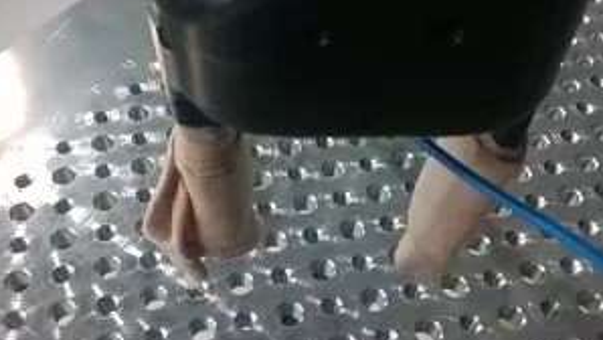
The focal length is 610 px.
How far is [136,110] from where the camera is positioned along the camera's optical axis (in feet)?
0.832

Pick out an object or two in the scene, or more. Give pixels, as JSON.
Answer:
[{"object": "blue cable", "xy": [595, 249]}]

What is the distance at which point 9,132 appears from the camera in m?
0.243

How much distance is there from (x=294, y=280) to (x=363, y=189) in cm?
4.7

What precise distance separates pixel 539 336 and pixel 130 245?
0.139 meters

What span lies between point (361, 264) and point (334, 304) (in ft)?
0.061

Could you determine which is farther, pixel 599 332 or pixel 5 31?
pixel 5 31

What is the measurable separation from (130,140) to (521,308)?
0.514 feet

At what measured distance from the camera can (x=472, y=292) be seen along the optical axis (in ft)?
0.673

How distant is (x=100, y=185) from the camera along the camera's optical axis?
8.99 inches

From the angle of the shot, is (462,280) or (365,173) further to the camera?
(365,173)

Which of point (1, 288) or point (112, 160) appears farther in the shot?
point (112, 160)

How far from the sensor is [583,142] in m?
0.251

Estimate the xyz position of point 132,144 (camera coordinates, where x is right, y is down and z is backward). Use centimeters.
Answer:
(-6.6, -1.0, -24.1)

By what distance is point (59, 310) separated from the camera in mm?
196

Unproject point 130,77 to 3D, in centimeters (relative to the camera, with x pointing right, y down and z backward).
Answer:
(-7.3, -3.9, -26.5)

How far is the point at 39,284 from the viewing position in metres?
0.201

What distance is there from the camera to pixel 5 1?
295 mm
